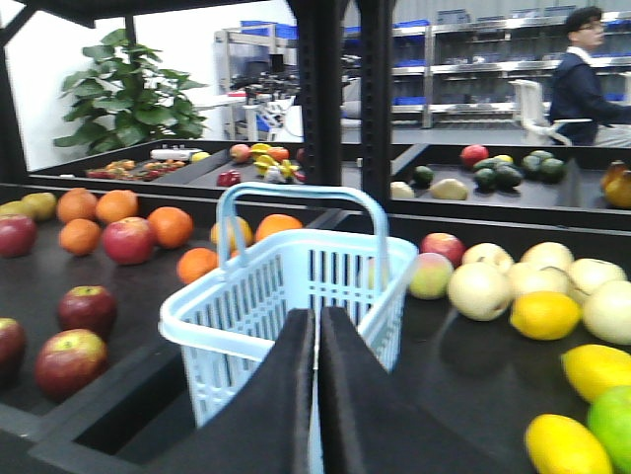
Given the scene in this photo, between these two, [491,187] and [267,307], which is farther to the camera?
[491,187]

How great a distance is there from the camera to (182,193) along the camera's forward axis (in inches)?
51.89

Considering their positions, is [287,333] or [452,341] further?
[452,341]

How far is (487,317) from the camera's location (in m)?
0.696

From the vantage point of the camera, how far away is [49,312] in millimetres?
797

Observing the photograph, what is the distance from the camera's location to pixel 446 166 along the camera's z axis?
166.5 centimetres

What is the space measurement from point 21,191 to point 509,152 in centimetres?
150.6

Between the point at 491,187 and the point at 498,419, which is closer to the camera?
the point at 498,419

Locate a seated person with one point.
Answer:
(582, 70)

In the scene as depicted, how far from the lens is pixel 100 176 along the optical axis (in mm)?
1742

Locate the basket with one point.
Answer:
(282,312)

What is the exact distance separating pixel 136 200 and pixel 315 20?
62.1 centimetres

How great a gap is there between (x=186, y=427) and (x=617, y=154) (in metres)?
1.504

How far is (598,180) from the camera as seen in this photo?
140.6cm

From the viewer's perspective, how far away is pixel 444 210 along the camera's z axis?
1033 mm

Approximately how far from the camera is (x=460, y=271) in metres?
0.714

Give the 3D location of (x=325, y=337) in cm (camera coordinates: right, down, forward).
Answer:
(0.3, 2.4, 10.0)

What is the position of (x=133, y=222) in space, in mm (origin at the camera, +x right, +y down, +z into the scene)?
(-355, -1, 974)

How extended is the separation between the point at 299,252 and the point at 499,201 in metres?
0.783
